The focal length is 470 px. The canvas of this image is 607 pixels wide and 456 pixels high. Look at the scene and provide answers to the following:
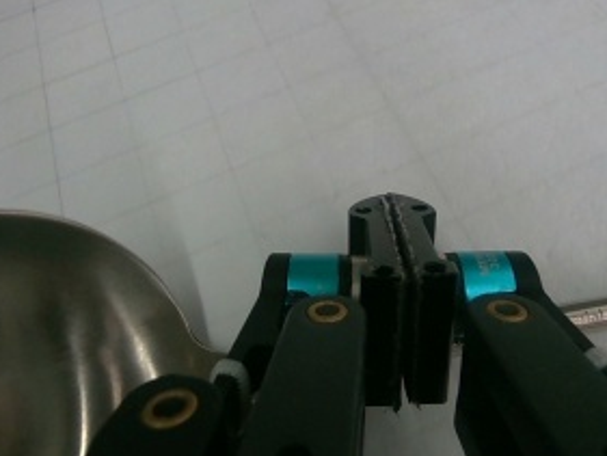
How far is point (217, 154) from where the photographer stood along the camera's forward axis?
0.134 metres

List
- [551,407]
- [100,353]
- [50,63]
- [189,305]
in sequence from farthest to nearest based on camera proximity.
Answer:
[50,63] → [189,305] → [100,353] → [551,407]

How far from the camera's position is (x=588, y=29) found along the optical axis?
0.420ft

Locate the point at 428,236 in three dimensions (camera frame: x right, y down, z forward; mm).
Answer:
(22, 2, 82)

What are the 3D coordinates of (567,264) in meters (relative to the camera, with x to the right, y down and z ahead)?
(0.060, 0.008, 0.103)

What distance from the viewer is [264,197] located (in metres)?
0.125

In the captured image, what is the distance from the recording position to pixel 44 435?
0.092m

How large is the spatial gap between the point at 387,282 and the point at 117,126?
10.7 cm

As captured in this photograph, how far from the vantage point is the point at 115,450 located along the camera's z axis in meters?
0.050

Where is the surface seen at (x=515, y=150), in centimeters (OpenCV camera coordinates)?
(5.5, -2.0, 11.7)

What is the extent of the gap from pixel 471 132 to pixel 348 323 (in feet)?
0.257

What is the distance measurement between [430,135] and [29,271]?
99 millimetres

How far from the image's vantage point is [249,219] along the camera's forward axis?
12.3cm

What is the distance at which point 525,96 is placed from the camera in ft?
0.404

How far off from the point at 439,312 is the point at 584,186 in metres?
0.065

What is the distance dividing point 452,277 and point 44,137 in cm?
13.2

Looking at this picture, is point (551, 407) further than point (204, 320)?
No

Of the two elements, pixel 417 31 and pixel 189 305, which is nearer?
pixel 189 305

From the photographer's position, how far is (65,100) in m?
0.153

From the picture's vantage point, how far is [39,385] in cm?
9.5

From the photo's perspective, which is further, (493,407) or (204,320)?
(204,320)

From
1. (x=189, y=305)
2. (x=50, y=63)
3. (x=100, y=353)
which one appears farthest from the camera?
(x=50, y=63)

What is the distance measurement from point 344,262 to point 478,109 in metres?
0.070
